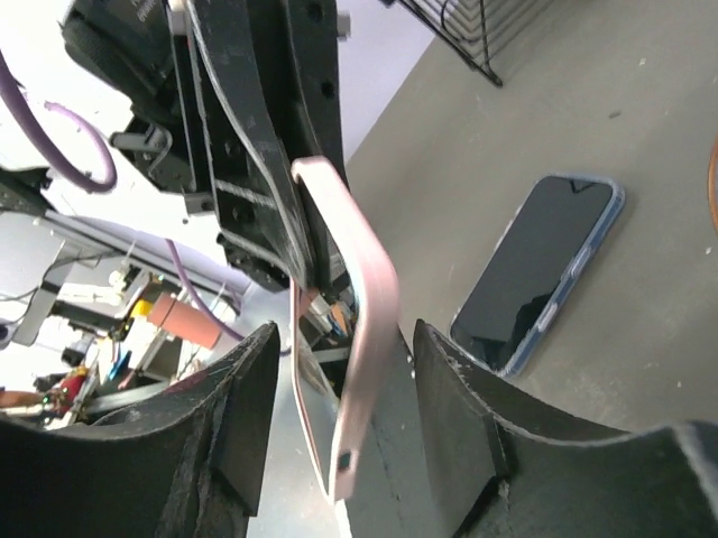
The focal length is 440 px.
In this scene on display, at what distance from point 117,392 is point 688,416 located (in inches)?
118.02

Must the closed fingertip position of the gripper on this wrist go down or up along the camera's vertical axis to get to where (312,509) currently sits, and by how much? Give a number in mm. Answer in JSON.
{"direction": "down", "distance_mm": 196}

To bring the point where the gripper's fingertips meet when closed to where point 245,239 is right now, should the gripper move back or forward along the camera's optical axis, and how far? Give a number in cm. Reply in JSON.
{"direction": "forward", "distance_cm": 4.9}

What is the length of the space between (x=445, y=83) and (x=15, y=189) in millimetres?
493

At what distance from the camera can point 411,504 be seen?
308 mm

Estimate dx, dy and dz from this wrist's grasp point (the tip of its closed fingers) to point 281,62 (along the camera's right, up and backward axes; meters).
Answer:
(-0.029, 0.109, -0.036)

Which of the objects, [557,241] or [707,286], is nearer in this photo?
[707,286]

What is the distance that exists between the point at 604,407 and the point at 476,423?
0.202 meters

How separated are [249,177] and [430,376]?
0.127m

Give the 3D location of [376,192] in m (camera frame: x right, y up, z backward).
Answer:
(0.023, 0.108, -0.588)

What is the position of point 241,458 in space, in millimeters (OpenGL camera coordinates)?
(-25, -40, -94)

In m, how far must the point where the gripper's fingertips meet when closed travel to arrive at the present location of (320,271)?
0.023

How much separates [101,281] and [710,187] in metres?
1.409

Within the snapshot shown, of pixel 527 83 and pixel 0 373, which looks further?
pixel 0 373

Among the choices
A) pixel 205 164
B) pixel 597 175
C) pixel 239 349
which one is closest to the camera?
pixel 239 349

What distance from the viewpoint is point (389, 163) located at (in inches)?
23.33

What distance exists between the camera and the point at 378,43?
0.681 m

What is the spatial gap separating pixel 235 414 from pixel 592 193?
28.0 cm

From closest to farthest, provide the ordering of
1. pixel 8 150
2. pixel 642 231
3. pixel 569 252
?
1. pixel 642 231
2. pixel 569 252
3. pixel 8 150

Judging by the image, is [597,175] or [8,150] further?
[8,150]

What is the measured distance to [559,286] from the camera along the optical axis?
27.9 centimetres

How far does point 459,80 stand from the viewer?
53.3 centimetres

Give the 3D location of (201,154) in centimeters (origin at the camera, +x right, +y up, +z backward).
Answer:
(-7.5, 5.7, -20.9)

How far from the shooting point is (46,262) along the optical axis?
742mm

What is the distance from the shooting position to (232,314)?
0.850 m

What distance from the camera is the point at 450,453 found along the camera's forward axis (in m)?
0.093

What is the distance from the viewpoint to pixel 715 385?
20.0 cm
